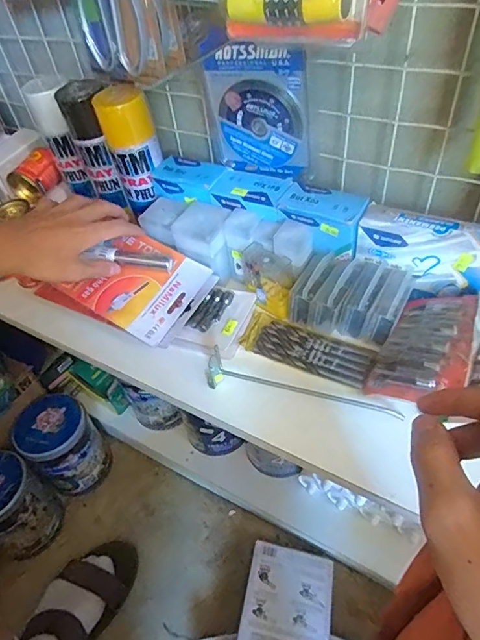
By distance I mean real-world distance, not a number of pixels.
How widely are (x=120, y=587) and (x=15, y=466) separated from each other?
24.9 centimetres

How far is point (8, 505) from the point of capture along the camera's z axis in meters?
0.64

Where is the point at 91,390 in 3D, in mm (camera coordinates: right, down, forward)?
(-279, 132, 829)

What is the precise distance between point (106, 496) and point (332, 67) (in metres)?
0.76

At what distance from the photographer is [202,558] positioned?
2.348 feet

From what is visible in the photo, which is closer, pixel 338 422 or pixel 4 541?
pixel 338 422

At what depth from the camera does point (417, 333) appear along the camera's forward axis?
1.476 feet

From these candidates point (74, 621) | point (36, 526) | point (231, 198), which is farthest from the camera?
point (36, 526)

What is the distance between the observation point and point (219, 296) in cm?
55.0

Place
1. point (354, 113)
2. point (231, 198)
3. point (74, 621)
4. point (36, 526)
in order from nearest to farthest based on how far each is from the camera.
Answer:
point (354, 113)
point (231, 198)
point (74, 621)
point (36, 526)

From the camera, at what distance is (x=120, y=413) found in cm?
82.7

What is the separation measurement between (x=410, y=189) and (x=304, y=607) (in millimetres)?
576

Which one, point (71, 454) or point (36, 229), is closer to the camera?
point (36, 229)

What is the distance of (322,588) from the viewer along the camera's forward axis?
634mm

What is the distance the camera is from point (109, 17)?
1.591 feet

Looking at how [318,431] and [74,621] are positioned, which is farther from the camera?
[74,621]

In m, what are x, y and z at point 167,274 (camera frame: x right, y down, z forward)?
(-0.089, -0.056, 0.544)

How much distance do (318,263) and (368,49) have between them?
8.78 inches

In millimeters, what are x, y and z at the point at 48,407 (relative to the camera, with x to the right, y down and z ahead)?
(-324, 149, 751)

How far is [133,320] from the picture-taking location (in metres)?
0.52

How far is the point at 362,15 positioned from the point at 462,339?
29.2 centimetres

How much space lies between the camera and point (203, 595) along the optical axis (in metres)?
0.68

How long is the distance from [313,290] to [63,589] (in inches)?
23.19
